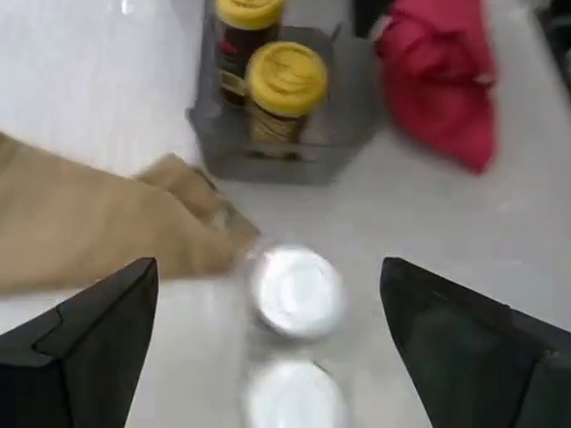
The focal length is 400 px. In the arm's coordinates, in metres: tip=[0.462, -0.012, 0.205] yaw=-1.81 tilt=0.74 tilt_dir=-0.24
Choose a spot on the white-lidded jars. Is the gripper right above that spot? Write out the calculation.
White-lidded jars: pixel (296, 289)
Spot straight below the gripper: (250, 340)
Offset right in the picture: about 0.021 m
Offset up in the picture: about 0.016 m
Picture right, in the arm's axes = (cos(yaw), sin(yaw)) = (cos(-1.81), sin(-1.81)) = (-0.237, -0.972)
Picture up, in the arm's axes = (-sin(yaw), cos(yaw)) = (0.972, -0.237)
Move = offset right * picture right + offset up * picture up = 0.021 * (-0.237, -0.972) + 0.016 * (0.972, -0.237) = (0.011, -0.024) m
Goal = tip + move = (0.462, -0.012) + (0.011, -0.024) = (0.473, -0.036) m
Length of the move = sqrt(0.011^2 + (-0.024)^2) = 0.026 m
Lined up (within 0.02 m)? 0.026 >= 0.02, so no
